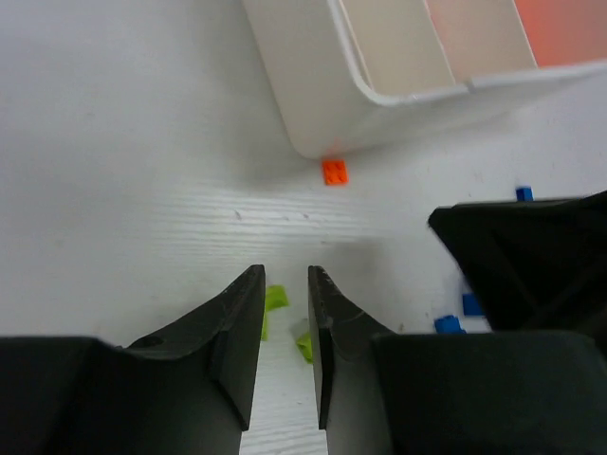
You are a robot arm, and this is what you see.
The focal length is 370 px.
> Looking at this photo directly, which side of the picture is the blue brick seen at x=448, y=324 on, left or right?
right
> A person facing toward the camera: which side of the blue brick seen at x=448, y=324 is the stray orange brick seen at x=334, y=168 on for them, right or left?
right
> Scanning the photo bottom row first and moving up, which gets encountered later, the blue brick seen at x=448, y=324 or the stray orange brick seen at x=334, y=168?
the stray orange brick
